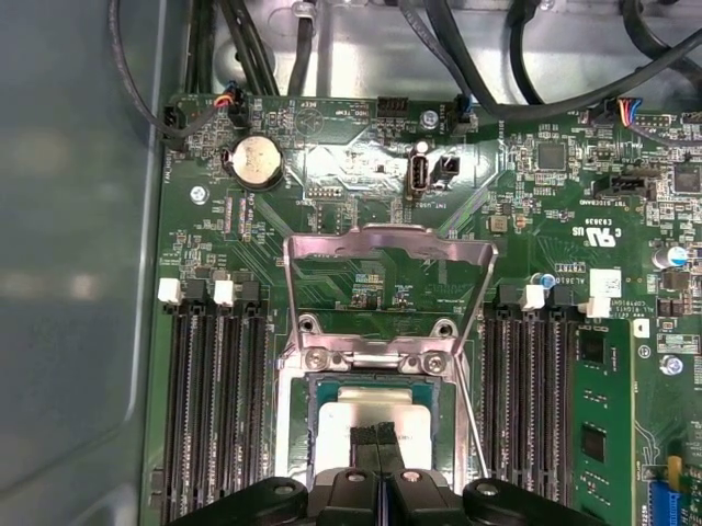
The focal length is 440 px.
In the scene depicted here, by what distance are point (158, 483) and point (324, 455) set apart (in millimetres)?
66

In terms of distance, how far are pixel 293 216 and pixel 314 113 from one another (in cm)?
4.5

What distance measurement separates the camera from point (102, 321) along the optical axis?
0.15m

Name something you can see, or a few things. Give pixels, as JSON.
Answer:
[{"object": "cpu cover", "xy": [384, 232]}]

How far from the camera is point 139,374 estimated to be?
0.17 metres

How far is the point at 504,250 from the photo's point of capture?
0.582 ft

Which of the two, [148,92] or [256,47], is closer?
[148,92]

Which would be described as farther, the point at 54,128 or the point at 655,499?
the point at 655,499

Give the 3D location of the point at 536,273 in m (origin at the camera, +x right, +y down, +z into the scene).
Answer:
(0.077, 0.002, 0.178)

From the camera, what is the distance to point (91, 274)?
139 millimetres

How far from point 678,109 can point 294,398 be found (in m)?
0.21

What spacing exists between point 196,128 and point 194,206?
3.2 cm

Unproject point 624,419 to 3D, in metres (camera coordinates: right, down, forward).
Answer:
(0.092, 0.051, 0.144)

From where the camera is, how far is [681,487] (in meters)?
0.16

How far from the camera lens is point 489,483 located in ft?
0.34

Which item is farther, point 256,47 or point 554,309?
point 256,47

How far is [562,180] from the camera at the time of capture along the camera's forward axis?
0.18 meters

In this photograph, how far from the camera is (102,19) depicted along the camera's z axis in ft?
0.46
